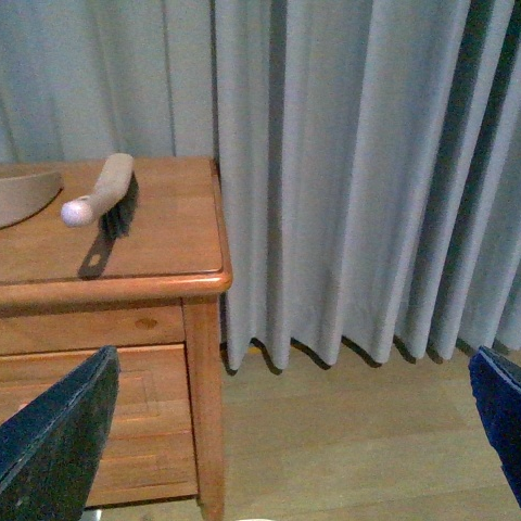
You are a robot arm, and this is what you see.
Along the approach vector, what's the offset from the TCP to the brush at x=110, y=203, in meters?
Something like 0.328 m.

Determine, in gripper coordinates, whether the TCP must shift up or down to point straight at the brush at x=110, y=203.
The gripper should go down.

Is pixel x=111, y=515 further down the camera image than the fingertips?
Yes.

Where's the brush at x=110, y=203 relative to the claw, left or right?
Left.

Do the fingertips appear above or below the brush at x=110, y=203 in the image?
In the image, the fingertips are below the brush at x=110, y=203.

